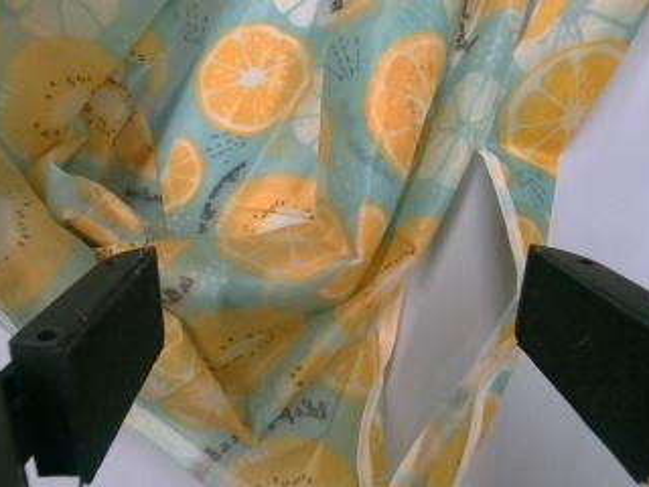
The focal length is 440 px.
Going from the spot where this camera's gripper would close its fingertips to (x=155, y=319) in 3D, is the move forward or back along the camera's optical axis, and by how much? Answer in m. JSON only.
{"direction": "back", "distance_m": 0.022}

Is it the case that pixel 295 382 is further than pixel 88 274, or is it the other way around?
pixel 295 382

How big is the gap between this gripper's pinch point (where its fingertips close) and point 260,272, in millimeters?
25

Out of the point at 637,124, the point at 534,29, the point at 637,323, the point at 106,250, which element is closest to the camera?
the point at 637,323

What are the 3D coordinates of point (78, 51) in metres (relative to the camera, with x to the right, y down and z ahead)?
(-0.085, -0.067, 0.146)

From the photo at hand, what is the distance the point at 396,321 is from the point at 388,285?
18 mm

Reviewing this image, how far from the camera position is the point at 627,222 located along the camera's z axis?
0.544ft

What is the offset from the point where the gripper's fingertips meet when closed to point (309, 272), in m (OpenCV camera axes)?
(-0.006, 0.001, 0.016)

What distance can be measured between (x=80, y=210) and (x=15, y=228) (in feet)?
0.060

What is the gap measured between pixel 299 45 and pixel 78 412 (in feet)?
0.560

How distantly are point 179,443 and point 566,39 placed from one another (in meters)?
0.184

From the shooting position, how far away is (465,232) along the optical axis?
0.549 feet

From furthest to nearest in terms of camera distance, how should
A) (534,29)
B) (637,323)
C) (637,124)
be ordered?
(637,124), (534,29), (637,323)

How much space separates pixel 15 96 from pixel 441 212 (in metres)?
0.141

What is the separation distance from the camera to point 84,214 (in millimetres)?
130

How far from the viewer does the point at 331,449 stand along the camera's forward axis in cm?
14.6

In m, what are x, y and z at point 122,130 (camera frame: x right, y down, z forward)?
(-0.083, -0.046, 0.175)

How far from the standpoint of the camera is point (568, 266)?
0.282 ft

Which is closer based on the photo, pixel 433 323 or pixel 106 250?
pixel 106 250

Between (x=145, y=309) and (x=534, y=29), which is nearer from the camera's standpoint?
(x=145, y=309)

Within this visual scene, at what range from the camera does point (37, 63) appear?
13.6 centimetres

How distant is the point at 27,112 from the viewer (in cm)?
13.8

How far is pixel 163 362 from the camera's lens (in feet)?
0.426

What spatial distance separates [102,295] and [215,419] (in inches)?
3.17

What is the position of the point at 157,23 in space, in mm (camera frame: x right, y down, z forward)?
(-68, -90, 174)

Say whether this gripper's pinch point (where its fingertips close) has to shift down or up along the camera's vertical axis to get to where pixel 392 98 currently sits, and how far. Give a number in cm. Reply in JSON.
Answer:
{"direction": "up", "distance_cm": 5.3}

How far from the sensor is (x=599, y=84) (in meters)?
0.156
